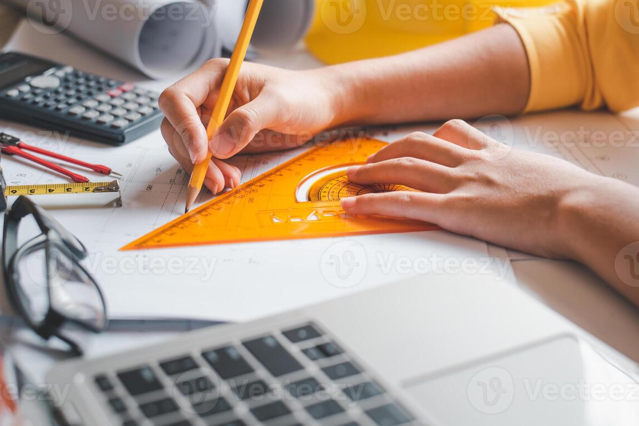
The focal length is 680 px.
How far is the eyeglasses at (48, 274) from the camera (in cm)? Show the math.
Edge pixels: (2, 228), (106, 327)
Actual size ≈ 9.6 cm
Apparent size = √((106 − 2)² + (327 − 228)²) = 144 px
Depth = focal length × actual size / apparent size = 680 × 9.6 / 144 = 45.3 cm
